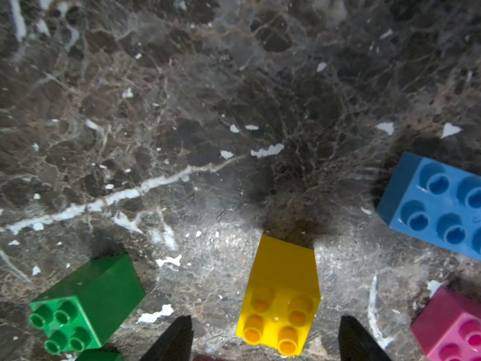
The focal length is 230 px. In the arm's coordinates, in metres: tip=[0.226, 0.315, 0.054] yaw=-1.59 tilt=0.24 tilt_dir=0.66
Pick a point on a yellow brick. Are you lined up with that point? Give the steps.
Yellow brick: pixel (280, 294)
Spot straight below the gripper: (267, 313)
Error right in the picture ≈ 0.005 m
Error up in the picture ≈ 0.008 m
Picture right, in the arm's axes = (cos(yaw), sin(yaw)) = (cos(-1.59), sin(-1.59)) = (-0.019, -1.000)
Picture up, in the arm's axes = (-sin(yaw), cos(yaw)) = (1.000, -0.019)
Move = error right * picture right + error up * picture up = 0.005 * (-0.019, -1.000) + 0.008 * (1.000, -0.019) = (0.008, -0.005) m
New position = tip + move = (0.226, 0.315) + (0.008, -0.005) = (0.234, 0.310) m
Length of the move = sqrt(0.008^2 + (-0.005)^2) = 0.009 m
Lined up (within 0.02 m)? 0.009 < 0.02, so yes
